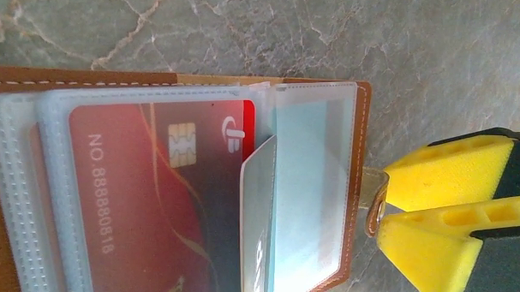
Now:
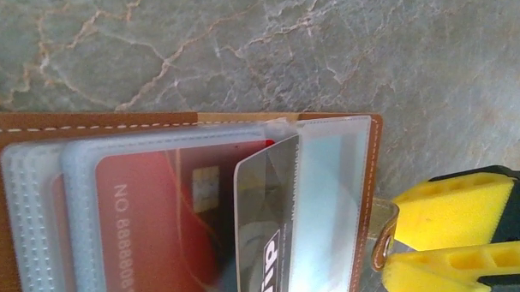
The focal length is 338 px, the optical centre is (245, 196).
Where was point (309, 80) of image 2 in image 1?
[292, 39]
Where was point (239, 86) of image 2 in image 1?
[218, 43]
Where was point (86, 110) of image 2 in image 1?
[64, 64]
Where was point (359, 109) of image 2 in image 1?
[347, 71]
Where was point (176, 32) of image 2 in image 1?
out of view
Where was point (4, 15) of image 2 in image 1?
out of view
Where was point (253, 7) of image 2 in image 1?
out of view
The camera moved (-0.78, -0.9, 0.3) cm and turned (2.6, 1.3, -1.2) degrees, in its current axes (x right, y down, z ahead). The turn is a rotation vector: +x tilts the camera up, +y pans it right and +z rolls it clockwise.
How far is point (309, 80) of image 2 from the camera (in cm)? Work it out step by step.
Match in image 1: (292, 39)
Lens distortion: small
Without the rotation = (292, 39) rotated by (-2.6, -1.3, 1.2) degrees = (286, 59)
Disparity in x = 286 - 309 = -23 px
Pixels from centre = 286 - 245 = 41 px
Depth = (focal length × move right - pixels from centre × move ahead) / disparity = (338 × (-0.78) - 41 × 0.3) / (-23) = (-263.64 - 12.3) / (-23) = -275.94 / (-23) = 12.0 cm
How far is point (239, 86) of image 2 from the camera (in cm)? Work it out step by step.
Match in image 1: (218, 43)
Lens distortion: small
Without the rotation = (218, 43) rotated by (-2.6, -1.3, 1.2) degrees = (214, 60)
Disparity in y = 60 - 86 = -26 px
Pixels from centre = 60 - 196 = -136 px
Depth = (focal length × move down - pixels from centre × move ahead) / disparity = (338 × (-0.9) - (-136) × 0.3) / (-26) = (-304.2 - (-40.8)) / (-26) = -263.4 / (-26) = 10.1 cm
